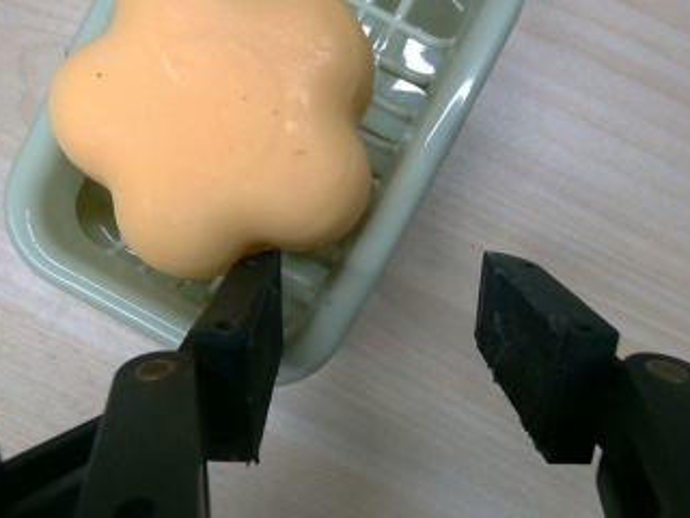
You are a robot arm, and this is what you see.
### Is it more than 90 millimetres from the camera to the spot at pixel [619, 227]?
yes

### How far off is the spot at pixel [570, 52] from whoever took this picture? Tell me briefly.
Roughly 137 millimetres.

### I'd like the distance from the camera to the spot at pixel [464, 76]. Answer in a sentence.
That's 126 millimetres.

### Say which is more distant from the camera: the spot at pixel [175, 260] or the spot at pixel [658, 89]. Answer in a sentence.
It's the spot at pixel [658, 89].

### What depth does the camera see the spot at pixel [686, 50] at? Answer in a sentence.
It's 136 millimetres away.

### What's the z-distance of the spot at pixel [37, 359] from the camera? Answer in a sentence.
The depth is 141 millimetres.

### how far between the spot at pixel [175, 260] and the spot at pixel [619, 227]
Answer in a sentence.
My estimate is 124 millimetres.

